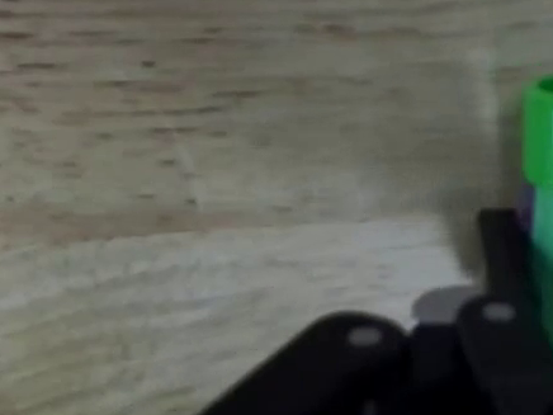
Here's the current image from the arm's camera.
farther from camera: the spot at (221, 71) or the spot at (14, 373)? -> spot at (14, 373)
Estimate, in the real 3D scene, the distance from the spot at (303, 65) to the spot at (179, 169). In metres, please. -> 0.031
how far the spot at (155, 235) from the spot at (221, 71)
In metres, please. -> 0.034
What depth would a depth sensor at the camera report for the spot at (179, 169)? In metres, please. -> 0.177
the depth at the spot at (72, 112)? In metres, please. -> 0.175
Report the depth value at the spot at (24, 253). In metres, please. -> 0.186
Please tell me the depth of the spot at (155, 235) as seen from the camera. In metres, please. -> 0.182
